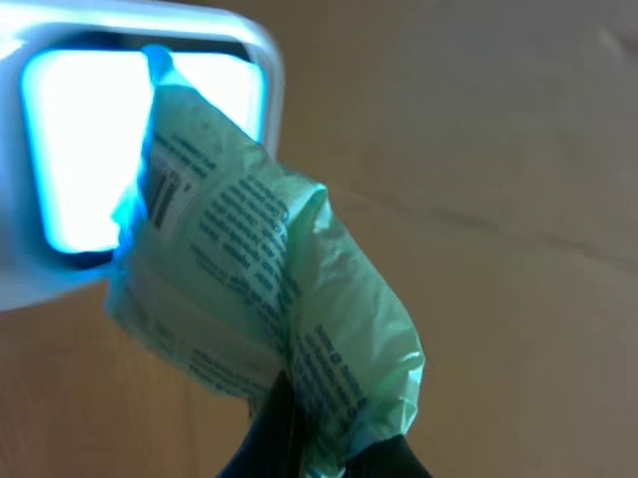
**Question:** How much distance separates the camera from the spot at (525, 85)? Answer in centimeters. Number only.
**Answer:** 20.3

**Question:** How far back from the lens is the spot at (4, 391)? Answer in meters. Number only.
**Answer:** 0.206

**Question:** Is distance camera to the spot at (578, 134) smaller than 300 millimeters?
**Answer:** yep

